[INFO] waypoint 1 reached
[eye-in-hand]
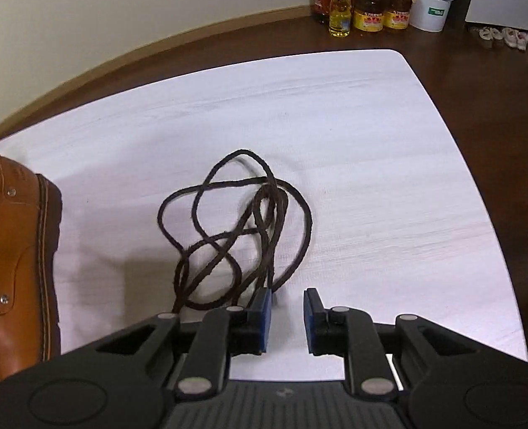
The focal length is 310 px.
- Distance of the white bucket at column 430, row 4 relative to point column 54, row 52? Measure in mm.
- Roughly 2060 millimetres.
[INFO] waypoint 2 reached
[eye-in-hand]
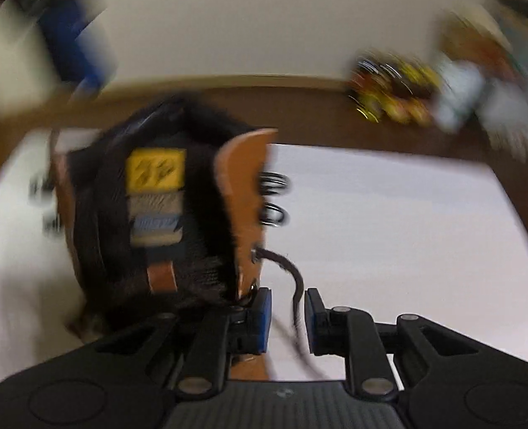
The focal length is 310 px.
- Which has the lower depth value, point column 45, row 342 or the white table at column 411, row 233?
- Point column 45, row 342 sits closer.
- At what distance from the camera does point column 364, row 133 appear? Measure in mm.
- Its depth is about 1511 millimetres.
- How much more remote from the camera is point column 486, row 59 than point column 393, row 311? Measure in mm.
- Point column 486, row 59 sits 1014 millimetres further back.
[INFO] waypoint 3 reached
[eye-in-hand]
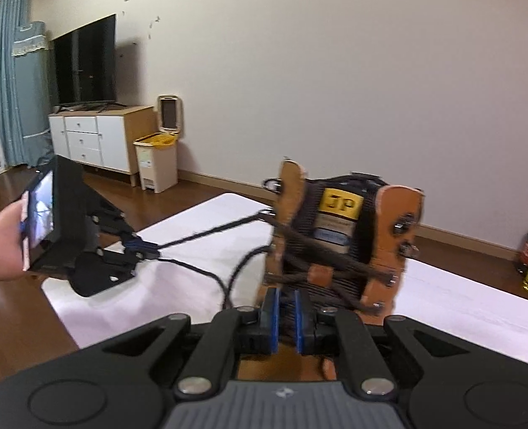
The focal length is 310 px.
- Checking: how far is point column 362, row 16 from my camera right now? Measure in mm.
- About 1288 millimetres.
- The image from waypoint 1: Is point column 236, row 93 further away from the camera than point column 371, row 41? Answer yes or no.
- no
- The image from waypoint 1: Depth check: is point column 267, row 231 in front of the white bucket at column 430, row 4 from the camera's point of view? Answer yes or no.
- yes
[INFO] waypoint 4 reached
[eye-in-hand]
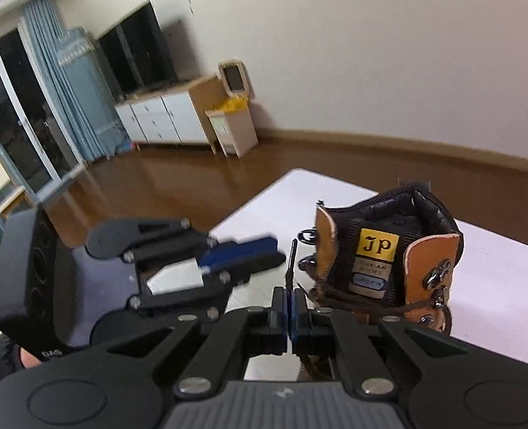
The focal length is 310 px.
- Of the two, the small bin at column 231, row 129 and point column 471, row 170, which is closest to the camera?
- Going with point column 471, row 170.
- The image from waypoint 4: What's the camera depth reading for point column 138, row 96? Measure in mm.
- Roughly 2744 millimetres.
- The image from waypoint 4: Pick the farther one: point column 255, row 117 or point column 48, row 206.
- Looks like point column 48, row 206.
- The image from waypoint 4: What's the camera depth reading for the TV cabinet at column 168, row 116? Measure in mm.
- I'd say 2501 millimetres.
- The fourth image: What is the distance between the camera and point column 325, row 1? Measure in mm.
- About 1386 millimetres from the camera.
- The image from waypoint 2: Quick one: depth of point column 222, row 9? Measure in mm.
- 1348 millimetres.
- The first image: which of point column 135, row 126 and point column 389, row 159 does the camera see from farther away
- That would be point column 135, row 126.
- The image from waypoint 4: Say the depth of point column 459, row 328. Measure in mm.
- Maybe 263 millimetres.
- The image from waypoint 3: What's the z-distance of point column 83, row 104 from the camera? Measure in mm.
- About 2407 millimetres from the camera.
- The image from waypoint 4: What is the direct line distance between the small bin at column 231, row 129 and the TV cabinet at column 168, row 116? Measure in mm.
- Estimated: 674 millimetres.
